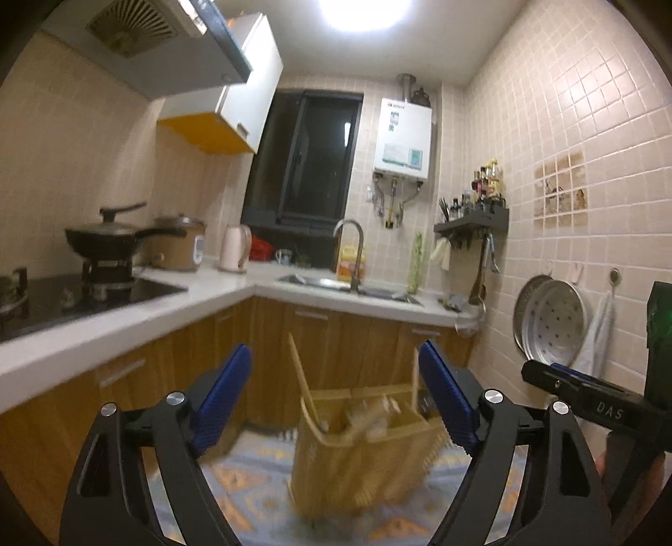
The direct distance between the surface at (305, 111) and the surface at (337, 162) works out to 50 centimeters.
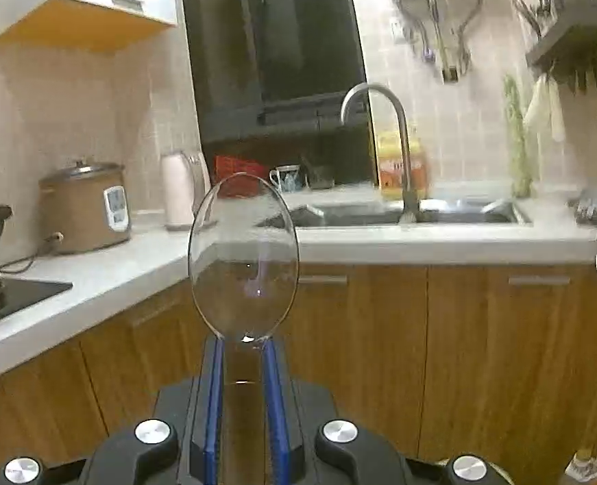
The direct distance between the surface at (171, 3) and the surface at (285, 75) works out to 51 centimeters.
